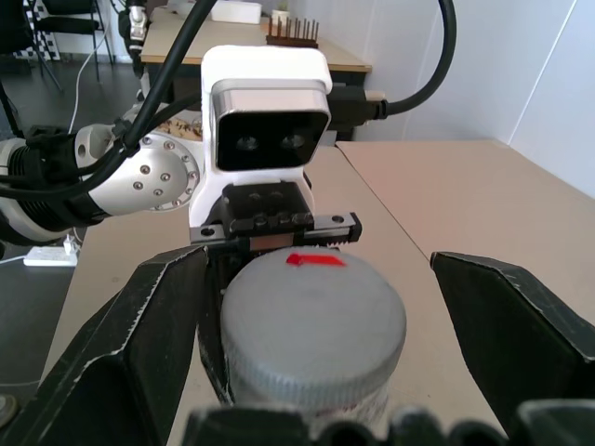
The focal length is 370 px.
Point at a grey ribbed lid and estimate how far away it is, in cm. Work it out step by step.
Pixel: (312, 334)
Edges: (221, 328), (405, 328)
Apparent size = 405 - 221 = 184 px
Actual size: about 4.4 cm
Depth = focal length * actual size / apparent size = 370 * 4.4 / 184 = 8.8 cm
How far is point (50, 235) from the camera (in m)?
0.246
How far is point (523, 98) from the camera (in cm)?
76.7
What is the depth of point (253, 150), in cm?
14.0
